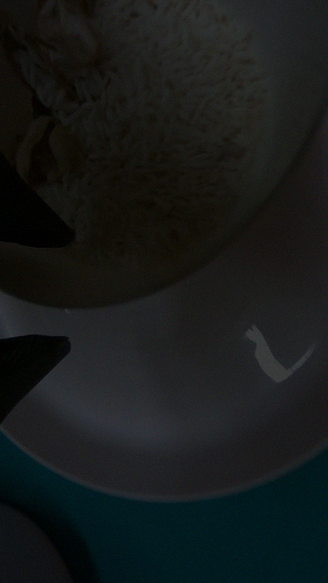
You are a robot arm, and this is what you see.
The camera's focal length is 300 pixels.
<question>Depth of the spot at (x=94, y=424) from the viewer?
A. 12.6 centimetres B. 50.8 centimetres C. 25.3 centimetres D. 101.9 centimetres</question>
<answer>A</answer>
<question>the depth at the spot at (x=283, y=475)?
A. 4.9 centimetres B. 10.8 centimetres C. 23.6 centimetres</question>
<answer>B</answer>
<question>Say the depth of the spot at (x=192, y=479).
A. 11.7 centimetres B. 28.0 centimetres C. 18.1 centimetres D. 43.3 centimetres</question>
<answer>A</answer>
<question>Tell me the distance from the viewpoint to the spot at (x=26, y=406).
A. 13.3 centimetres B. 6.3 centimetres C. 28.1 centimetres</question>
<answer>A</answer>
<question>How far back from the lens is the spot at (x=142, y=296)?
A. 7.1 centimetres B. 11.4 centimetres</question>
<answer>B</answer>
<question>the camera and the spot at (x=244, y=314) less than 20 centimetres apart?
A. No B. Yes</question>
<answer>B</answer>
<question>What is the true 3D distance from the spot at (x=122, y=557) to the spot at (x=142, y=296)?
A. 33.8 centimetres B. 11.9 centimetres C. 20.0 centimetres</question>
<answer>B</answer>
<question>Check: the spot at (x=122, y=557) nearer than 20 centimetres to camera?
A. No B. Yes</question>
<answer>B</answer>
